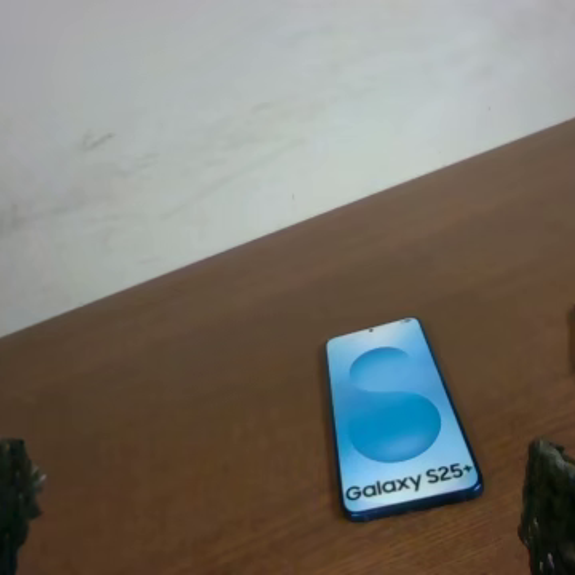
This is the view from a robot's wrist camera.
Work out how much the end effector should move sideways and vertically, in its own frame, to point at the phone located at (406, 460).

0.067 m right; 0.143 m down

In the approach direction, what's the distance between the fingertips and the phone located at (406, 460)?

0.148 m

